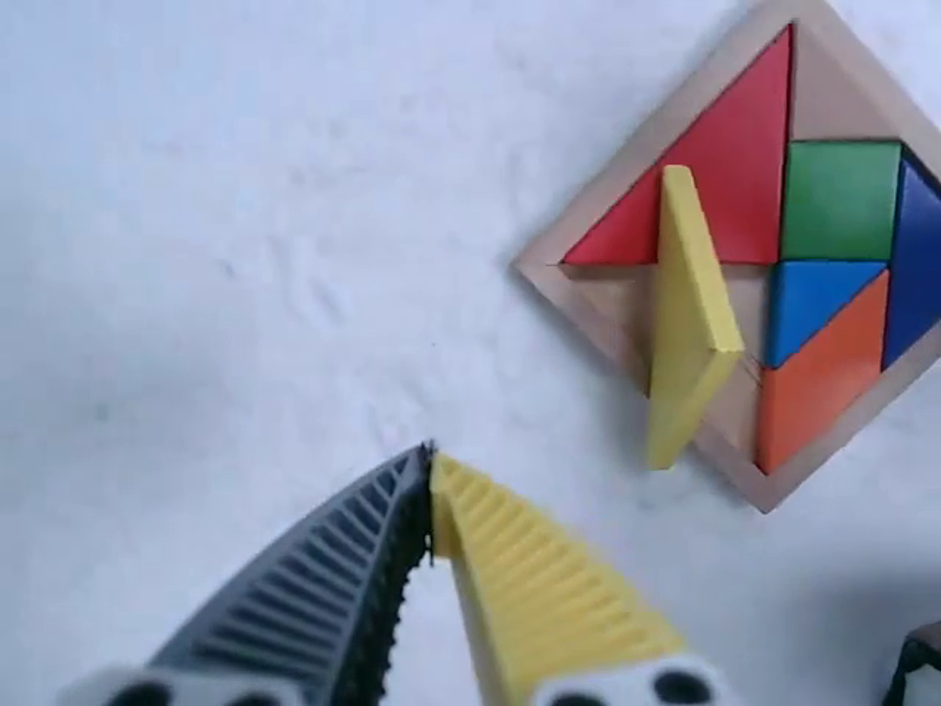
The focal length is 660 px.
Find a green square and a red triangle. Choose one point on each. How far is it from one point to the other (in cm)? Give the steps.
Green square: at (838, 199), depth: about 20.3 cm
Red triangle: at (706, 183), depth: about 20.5 cm
Gap across the image: about 4.0 cm
Depth gap = 20.5 - 20.3 = 0.2 cm
Total distance = sqrt(gap across the image^2 + depth gap^2) = sqrt(4.0^2 + 0.2^2) = 4.0 cm
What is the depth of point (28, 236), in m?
0.219
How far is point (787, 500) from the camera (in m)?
0.230
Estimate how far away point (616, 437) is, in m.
0.227
